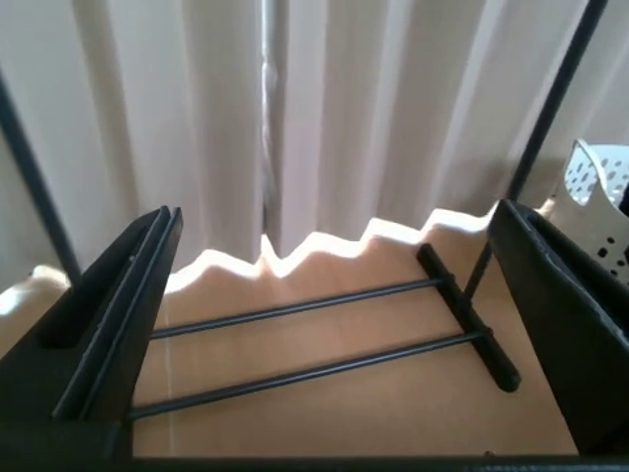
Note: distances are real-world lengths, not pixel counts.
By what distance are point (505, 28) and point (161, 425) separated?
1030mm

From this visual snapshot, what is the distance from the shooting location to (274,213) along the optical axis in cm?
96.9

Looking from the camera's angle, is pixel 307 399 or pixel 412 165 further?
pixel 412 165

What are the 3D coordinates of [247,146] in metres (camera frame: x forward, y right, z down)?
(0.841, -0.134, -0.177)

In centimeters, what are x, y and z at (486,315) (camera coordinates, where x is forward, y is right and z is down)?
(101.4, 40.4, 18.6)

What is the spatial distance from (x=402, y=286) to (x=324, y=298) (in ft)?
0.64

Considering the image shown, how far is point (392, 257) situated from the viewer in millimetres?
1145

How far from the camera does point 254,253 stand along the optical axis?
3.419 ft

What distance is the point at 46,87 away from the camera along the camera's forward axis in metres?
0.70

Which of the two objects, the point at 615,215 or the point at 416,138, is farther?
the point at 416,138

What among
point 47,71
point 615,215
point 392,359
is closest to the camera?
point 47,71

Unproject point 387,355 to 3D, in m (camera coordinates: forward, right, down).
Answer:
(0.905, 0.152, 0.252)

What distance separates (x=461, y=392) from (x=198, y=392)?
52.4 centimetres

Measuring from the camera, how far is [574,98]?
1.04 m

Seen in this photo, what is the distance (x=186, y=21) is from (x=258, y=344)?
63.4 cm

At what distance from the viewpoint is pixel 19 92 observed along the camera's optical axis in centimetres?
68.5

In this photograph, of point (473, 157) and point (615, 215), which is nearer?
point (615, 215)

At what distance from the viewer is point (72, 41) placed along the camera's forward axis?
0.66m

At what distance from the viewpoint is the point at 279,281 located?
1061 mm

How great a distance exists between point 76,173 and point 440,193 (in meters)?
0.86

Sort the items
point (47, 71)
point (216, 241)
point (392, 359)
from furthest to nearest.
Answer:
point (216, 241) > point (392, 359) > point (47, 71)

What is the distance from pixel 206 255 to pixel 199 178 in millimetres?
226

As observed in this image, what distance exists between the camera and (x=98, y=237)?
3.071ft
